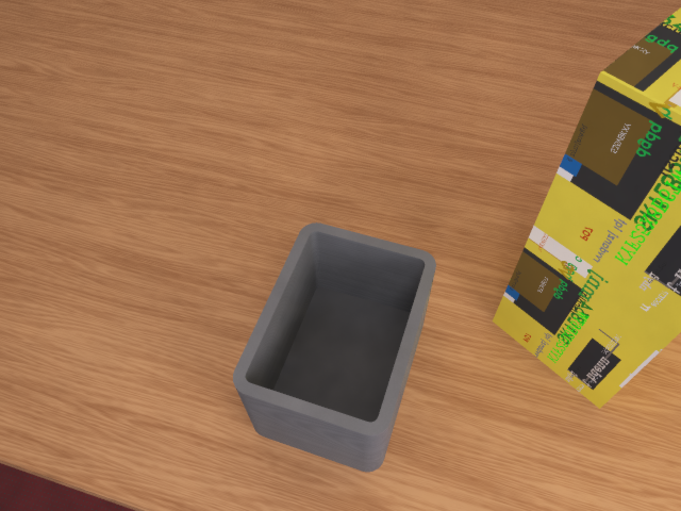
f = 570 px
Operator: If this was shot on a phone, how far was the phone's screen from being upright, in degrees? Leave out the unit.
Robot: 56
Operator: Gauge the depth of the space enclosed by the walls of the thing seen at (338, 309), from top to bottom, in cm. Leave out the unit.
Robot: 8
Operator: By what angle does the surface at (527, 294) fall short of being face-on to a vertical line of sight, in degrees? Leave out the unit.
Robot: 90
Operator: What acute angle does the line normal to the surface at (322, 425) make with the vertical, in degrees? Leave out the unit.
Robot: 89
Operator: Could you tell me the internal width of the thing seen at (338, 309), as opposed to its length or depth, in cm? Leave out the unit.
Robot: 8
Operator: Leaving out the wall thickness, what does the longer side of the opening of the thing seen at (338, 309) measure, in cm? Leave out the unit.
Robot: 12
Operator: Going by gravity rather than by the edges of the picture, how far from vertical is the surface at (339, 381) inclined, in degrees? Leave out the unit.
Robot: 90
